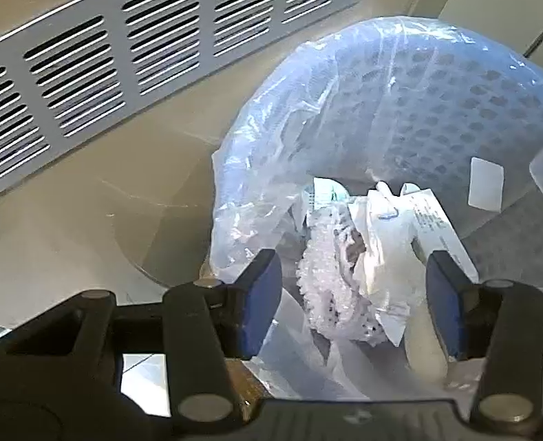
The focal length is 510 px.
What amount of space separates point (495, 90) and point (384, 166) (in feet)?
0.34

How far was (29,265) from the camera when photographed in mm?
277

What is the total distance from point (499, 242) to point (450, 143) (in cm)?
8.4

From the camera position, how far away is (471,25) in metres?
0.32

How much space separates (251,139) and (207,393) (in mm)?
183

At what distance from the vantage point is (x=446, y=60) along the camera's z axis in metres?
0.29

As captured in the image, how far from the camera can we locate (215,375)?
7.7cm

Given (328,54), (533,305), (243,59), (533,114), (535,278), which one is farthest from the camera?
(535,278)

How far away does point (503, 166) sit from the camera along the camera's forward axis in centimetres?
33.7

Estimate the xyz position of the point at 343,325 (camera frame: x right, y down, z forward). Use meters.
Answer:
(0.041, 0.063, 0.299)

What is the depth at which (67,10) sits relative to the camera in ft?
0.46

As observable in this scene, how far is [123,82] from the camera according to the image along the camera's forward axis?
193 mm

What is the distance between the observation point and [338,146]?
32.1 centimetres

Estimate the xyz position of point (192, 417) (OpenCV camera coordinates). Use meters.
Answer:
(-0.011, 0.027, 0.066)

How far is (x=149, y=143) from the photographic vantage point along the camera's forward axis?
9.87 inches

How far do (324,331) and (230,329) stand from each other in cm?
19.8

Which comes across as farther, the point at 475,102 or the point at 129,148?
the point at 475,102

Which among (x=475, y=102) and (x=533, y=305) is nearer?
(x=533, y=305)

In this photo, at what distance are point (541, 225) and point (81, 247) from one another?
0.30 m

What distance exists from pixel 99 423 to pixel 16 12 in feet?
0.40

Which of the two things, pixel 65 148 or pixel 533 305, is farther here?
pixel 65 148

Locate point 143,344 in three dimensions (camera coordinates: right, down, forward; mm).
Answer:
(-26, 25, 98)

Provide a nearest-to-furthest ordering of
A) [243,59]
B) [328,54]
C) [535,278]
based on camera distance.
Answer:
[243,59] → [328,54] → [535,278]
